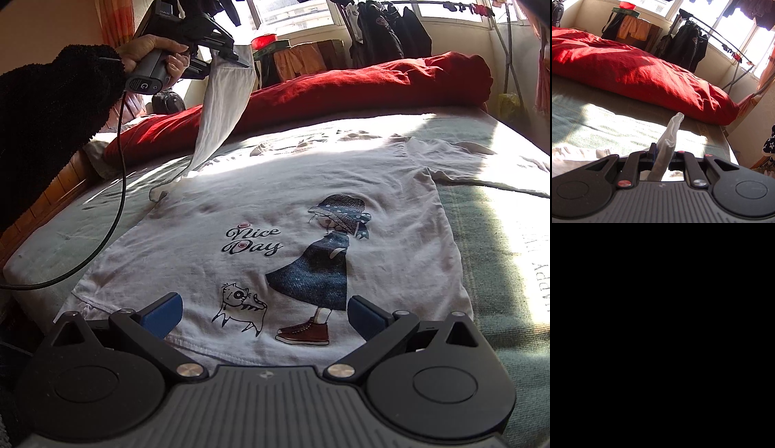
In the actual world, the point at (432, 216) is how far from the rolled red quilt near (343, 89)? The distance separating the point at (432, 216) and the rolled red quilt near (343, 89) is roughly 620 mm.
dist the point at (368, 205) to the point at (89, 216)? The 3D distance between the point at (368, 205) and the point at (89, 216) comes to 736 mm.
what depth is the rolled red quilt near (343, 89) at The camera sees the rolled red quilt near (343, 89) at a depth of 661 mm.
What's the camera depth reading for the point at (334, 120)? The point at (334, 120) lies at roughly 652 mm from the camera.
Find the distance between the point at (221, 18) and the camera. The distance between the lens and the point at (221, 18) is 1913 mm.
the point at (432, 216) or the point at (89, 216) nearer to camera Out of the point at (432, 216) and the point at (89, 216), closest to the camera is the point at (432, 216).
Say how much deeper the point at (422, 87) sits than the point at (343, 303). Along the optical axis, the point at (422, 87) is offset behind the point at (343, 303) by 389 mm.
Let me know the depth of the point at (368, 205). The depth of the point at (368, 205) is 267 mm.
